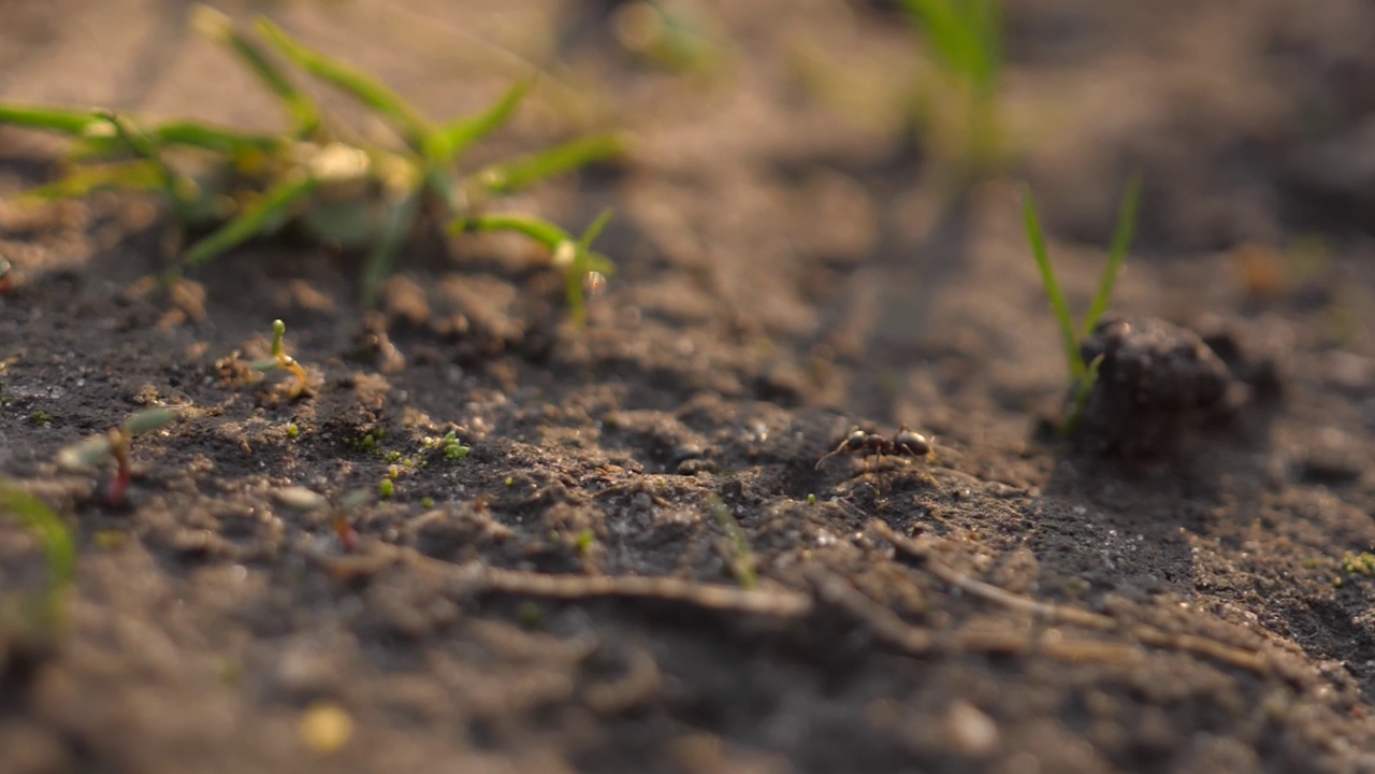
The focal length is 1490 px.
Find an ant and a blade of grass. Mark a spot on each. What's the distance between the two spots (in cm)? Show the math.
Ant: at (882, 445), depth ≈ 9.8 cm
Blade of grass: at (1052, 285), depth ≈ 10.2 cm
Offset across the image ≈ 1.6 cm
Depth offset = 10.2 - 9.8 = 0.4 cm
Straight-line distance = √(offset across the image² + depth offset²) = √(1.6² + 0.4²) = 1.6 cm
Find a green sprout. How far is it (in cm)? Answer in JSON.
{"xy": [1099, 297], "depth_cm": 10.5}
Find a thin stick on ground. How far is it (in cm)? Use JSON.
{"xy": [617, 587], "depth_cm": 8.2}
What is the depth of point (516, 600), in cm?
8.2
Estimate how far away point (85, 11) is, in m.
0.135
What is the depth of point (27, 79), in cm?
12.3
